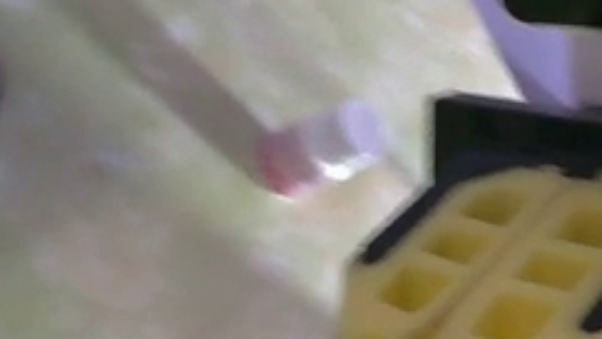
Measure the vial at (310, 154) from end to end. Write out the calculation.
Real size: about 5.4 cm
Edge pixels: (263, 173), (383, 126)
Apparent size = sqrt((383 - 263)^2 + (173 - 126)^2) = 129 px
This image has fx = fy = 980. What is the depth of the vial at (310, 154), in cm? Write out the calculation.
Distance = focal length * real size / apparent size = 980 * 5.4 / 129 = 41.0 cm
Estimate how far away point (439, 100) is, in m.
0.21
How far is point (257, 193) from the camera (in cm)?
40.9
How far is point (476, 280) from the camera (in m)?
0.15
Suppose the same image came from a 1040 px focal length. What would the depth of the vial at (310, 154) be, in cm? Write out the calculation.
Distance = focal length * real size / apparent size = 1040 * 5.4 / 129 = 43.5 cm
